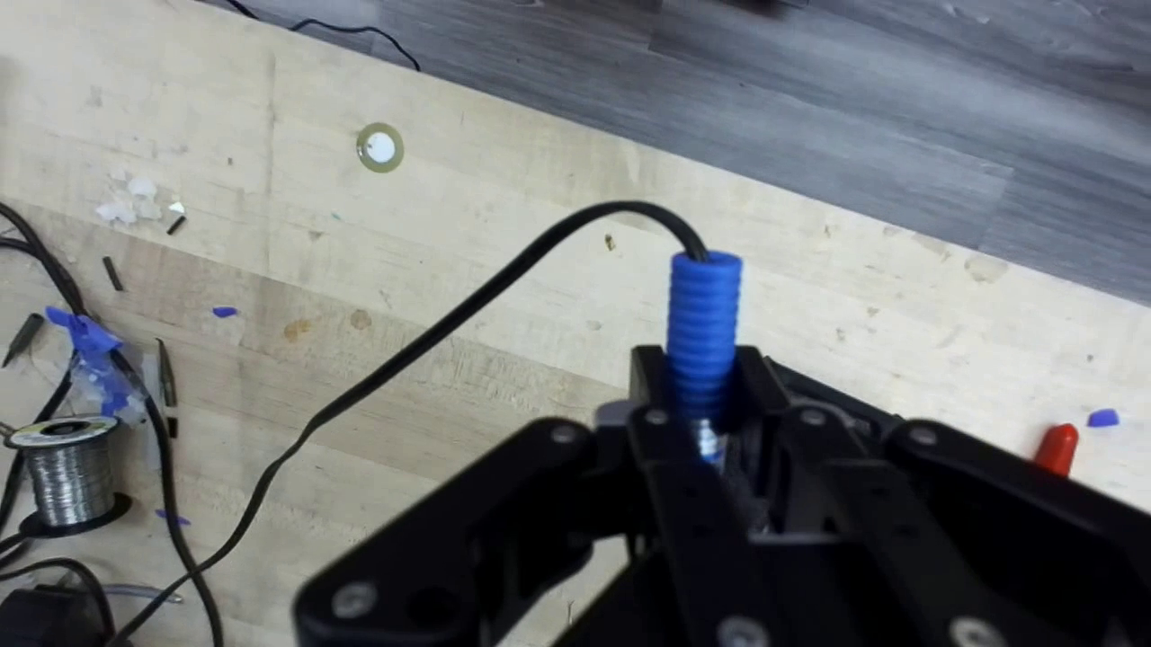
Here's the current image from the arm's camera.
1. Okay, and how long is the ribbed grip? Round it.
4 cm
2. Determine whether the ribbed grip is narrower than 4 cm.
yes
